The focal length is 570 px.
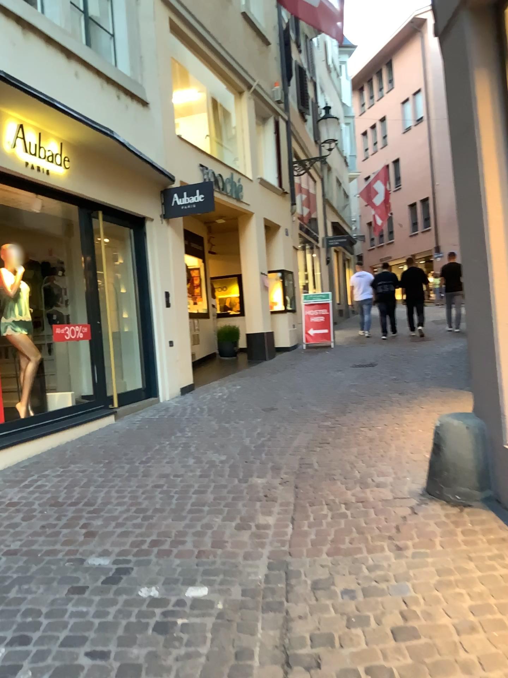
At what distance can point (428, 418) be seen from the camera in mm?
4836

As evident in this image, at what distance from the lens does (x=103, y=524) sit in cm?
320

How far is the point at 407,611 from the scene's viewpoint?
7.08 feet

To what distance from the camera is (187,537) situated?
2.98 meters

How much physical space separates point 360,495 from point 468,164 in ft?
6.39

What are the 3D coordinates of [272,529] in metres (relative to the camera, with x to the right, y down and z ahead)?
(0.10, 1.05, 3.01)

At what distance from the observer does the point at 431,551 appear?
8.53 ft

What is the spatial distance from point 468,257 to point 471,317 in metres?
0.35

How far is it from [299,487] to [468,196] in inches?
78.3

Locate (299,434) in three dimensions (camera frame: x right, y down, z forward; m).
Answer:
(0.39, 0.87, 4.81)

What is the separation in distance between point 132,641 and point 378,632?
0.90 metres

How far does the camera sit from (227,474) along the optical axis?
155 inches

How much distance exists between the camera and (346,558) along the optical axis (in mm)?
2621

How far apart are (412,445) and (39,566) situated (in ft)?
8.69

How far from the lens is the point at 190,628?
7.11ft

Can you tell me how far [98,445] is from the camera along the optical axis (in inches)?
191

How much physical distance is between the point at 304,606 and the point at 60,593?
3.48 feet

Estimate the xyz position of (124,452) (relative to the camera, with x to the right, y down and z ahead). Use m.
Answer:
(-1.04, 0.98, 4.57)
